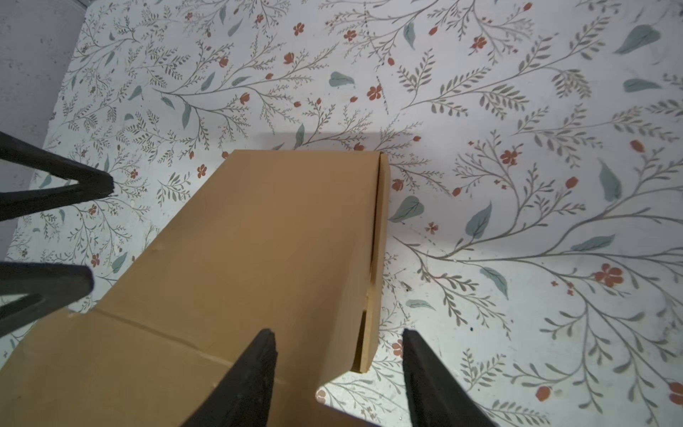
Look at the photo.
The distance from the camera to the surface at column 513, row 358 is 18.6 centimeters.
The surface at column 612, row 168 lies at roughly 18.9 centimeters from the camera.
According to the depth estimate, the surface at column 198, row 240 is 16.3 centimeters from the camera.
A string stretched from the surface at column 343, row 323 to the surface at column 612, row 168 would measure 23.9 centimeters.
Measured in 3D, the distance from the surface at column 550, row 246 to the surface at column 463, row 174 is 8.4 centimeters.
